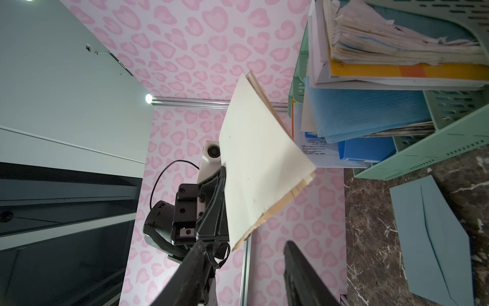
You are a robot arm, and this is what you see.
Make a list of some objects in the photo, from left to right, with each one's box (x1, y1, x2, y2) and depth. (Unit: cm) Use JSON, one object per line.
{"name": "green plastic basket", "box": [288, 24, 309, 118], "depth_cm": 50.1}
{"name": "blue fabric folder", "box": [304, 78, 431, 143], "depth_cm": 32.3}
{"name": "stack of papers", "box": [308, 0, 489, 91], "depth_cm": 28.1}
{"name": "stack of papers", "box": [324, 0, 489, 65], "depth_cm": 23.1}
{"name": "light blue envelope", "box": [390, 175, 474, 306], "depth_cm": 34.0}

